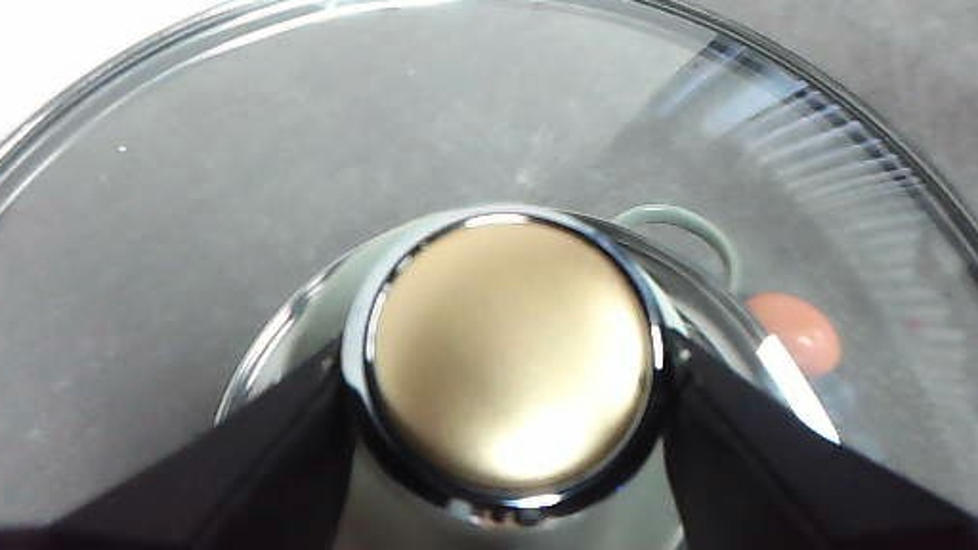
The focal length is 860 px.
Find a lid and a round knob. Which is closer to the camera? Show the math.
Lid: at (75, 317), depth ≈ 54.1 cm
Round knob: at (507, 331), depth ≈ 11.2 cm
Comparison: 11.2 < 54.1
Answer: round knob
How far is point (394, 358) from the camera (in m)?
0.110
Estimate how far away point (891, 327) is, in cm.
53.3
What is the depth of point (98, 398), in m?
0.507
